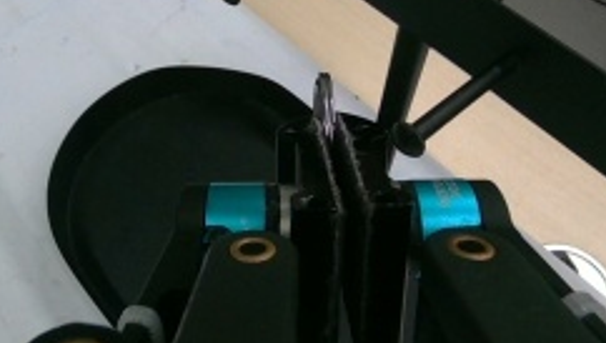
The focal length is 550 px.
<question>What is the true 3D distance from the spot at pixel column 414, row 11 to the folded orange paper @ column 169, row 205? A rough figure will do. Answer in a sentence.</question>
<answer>I don't see the folded orange paper anywhere in the frame.</answer>
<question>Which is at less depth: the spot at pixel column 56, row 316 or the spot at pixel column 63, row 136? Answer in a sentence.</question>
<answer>Between the spot at pixel column 56, row 316 and the spot at pixel column 63, row 136, the one more in the foreground is the spot at pixel column 56, row 316.</answer>
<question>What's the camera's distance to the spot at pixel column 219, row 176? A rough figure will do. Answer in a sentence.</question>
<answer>The picture puts the spot at pixel column 219, row 176 at a depth of 324 mm.</answer>
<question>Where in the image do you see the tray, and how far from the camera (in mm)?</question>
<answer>column 113, row 168, 321 mm</answer>
